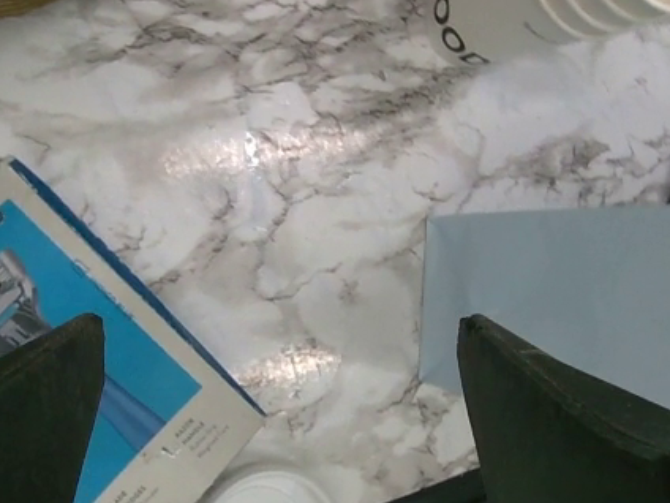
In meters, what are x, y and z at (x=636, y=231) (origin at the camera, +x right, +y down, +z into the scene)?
(0.131, -0.009, 0.274)

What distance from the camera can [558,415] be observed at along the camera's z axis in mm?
92

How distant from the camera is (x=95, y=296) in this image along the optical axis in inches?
11.74

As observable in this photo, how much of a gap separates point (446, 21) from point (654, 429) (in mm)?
357

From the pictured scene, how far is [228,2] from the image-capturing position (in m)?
0.358

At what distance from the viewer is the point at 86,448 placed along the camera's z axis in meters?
0.133

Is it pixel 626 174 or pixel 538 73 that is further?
pixel 626 174

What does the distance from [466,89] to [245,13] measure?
0.163 m

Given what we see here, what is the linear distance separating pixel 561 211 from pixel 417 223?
11.9cm

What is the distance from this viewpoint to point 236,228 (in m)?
0.361

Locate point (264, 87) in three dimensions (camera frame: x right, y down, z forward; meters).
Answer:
(-0.042, -0.098, 0.368)

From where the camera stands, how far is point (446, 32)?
399 mm

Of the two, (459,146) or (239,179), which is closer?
(239,179)

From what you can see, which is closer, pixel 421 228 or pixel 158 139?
pixel 158 139

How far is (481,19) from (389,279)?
16.7cm

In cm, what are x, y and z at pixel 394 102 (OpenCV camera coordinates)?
(3.8, -9.8, 40.8)

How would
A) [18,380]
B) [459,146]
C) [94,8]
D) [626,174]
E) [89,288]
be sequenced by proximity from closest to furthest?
1. [18,380]
2. [89,288]
3. [94,8]
4. [459,146]
5. [626,174]

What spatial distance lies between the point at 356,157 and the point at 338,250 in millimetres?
61

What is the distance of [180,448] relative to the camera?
316 millimetres

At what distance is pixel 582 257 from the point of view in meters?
0.301

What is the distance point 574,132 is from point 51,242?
380mm

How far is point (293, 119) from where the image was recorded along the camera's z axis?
377mm

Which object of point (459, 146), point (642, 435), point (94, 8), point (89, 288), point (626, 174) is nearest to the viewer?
point (642, 435)
